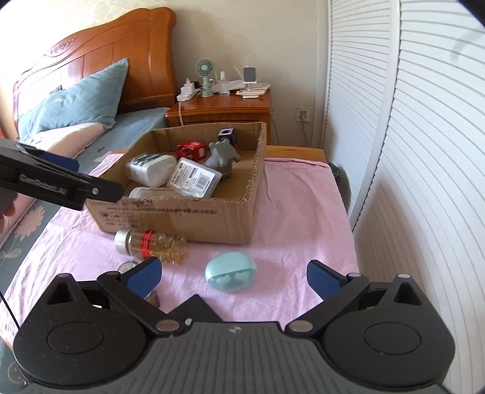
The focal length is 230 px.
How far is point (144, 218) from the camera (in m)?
0.280
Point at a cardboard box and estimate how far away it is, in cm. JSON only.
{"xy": [224, 218], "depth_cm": 25.5}
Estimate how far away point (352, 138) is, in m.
0.777
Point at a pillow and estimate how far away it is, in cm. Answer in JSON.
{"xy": [91, 100], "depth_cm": 86.4}
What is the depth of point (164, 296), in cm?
24.5
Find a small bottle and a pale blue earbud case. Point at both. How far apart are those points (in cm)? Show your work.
Small bottle: at (140, 244), depth ~ 25.8 cm
Pale blue earbud case: at (231, 271), depth ~ 24.2 cm
Difference in the image plane ~ 11.5 cm
Depth difference = 25.8 - 24.2 = 1.6 cm
Straight-line distance = sqrt(difference in the image plane**2 + depth difference**2) = sqrt(11.5**2 + 1.6**2) = 11.6 cm
